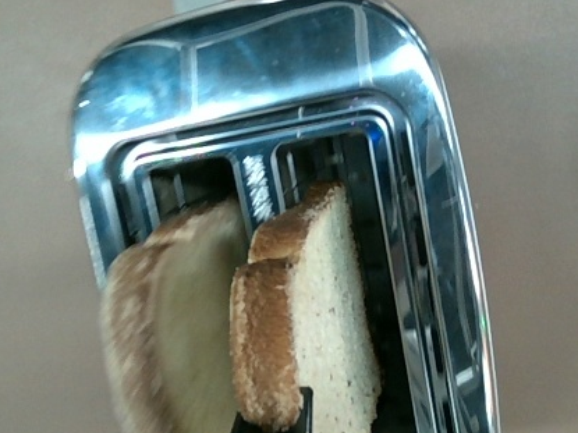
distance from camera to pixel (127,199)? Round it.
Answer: Around 9 inches.
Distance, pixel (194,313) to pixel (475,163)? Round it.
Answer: Around 10 inches.
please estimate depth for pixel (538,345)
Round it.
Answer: Around 15 inches.
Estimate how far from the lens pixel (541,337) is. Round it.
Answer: Around 15 inches.
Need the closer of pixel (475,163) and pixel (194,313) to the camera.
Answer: Pixel (194,313).
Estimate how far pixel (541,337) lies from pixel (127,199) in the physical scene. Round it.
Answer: Around 12 inches.
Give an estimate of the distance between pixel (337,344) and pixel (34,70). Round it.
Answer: Around 13 inches.
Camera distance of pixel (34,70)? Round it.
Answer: Around 16 inches.
